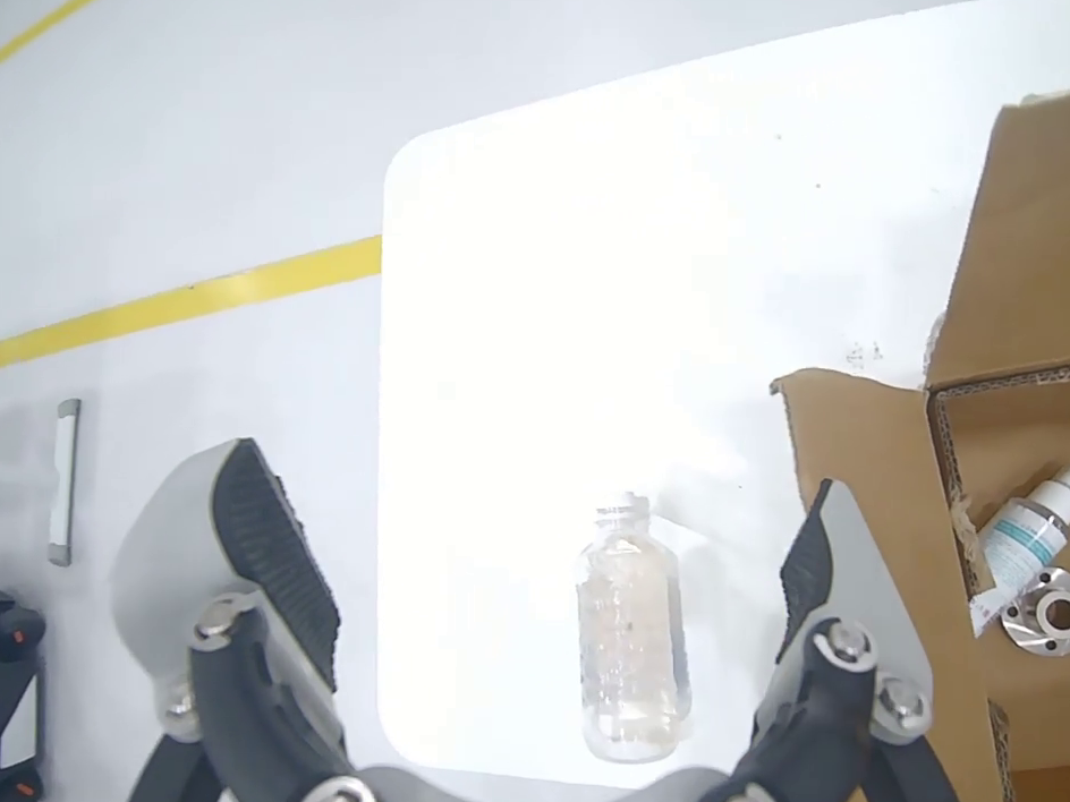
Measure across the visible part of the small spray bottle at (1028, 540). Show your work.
True size ≈ 4.2 cm
Endpoints: (998, 510), (1051, 563)
Size in the image = √((1051 - 998)² + (563 - 510)²) = 75 px
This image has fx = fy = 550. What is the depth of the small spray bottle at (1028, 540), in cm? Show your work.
Distance = focal length × true size / size in the image = 550 × 4.2 / 75 = 30.8 cm
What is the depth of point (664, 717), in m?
0.368
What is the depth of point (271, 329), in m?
1.292
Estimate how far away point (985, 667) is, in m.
0.336
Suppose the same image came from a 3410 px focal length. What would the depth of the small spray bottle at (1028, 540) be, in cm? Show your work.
Distance = focal length × true size / size in the image = 3410 × 4.2 / 75 = 191.0 cm
